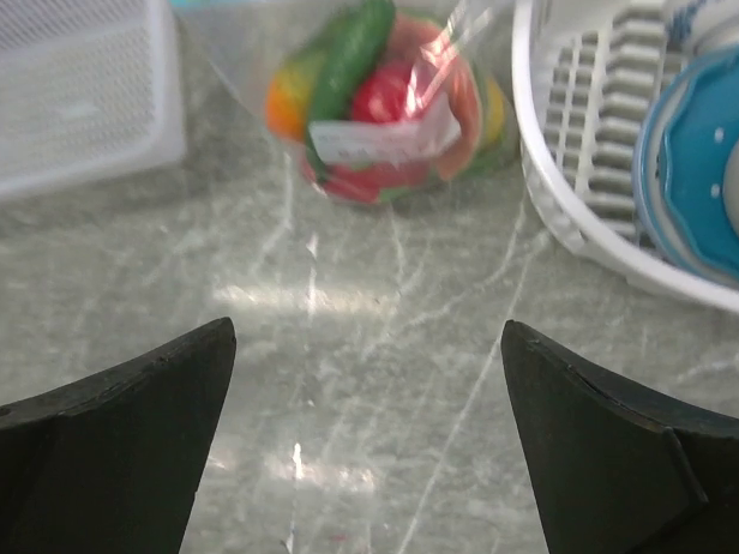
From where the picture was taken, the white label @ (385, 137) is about 34.8 centimetres away.
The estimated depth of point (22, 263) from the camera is 56.5 centimetres.
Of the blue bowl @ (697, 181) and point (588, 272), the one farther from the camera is point (588, 272).
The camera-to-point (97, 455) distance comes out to 8.2 centimetres.
